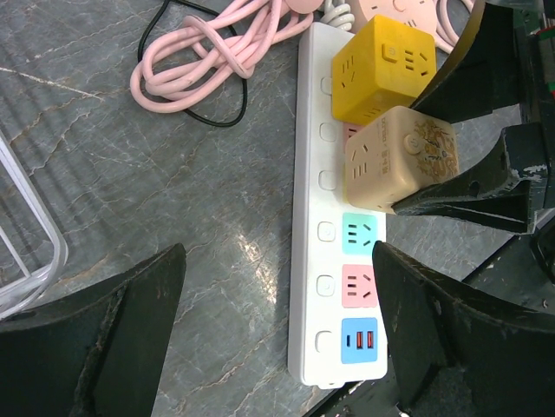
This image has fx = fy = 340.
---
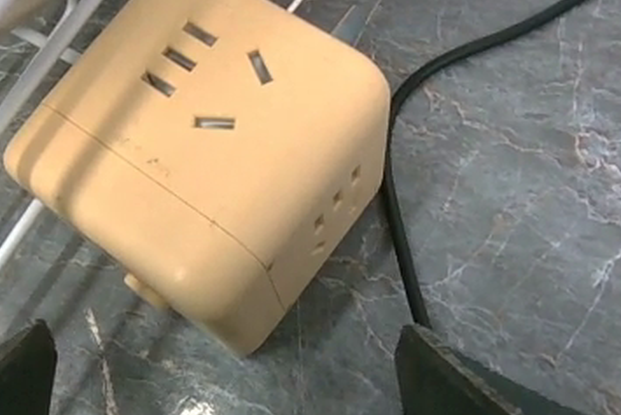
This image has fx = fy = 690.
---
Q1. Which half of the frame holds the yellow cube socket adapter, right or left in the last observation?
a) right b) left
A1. b)

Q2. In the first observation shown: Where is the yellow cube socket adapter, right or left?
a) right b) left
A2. a)

